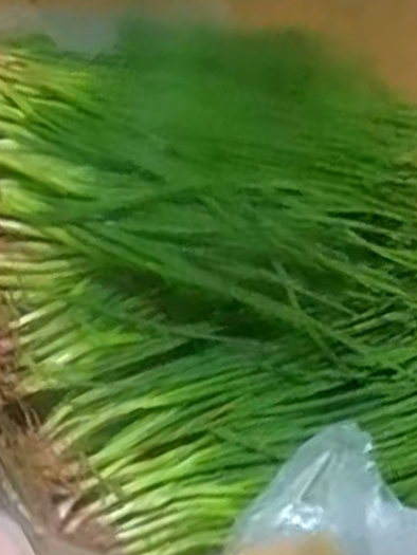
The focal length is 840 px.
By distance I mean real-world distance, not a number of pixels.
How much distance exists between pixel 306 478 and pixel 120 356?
0.544ft

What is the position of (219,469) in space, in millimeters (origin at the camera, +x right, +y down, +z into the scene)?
(8, 154, 682)

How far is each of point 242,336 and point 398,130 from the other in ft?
0.805

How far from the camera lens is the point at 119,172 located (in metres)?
0.642

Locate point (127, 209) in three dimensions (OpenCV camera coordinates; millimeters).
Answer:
(-62, -51, 631)

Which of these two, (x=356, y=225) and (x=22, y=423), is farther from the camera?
(x=356, y=225)

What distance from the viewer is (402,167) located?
29.27 inches

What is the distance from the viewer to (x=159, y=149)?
0.666 m

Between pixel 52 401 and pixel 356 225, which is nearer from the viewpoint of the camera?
pixel 52 401

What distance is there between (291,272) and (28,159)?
0.757 feet

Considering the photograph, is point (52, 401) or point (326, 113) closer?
point (52, 401)

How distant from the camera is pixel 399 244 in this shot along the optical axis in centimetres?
75.7

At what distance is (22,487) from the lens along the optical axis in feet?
1.976

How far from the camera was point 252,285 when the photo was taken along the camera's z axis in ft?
2.241

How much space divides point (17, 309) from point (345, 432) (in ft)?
0.826

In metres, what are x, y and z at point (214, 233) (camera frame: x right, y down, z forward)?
(0.004, -0.035, 0.663)

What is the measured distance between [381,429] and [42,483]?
0.295m

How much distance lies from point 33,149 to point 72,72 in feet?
0.331

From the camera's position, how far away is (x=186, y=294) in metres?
0.666

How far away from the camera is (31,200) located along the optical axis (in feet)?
2.028

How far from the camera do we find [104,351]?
64.3 centimetres
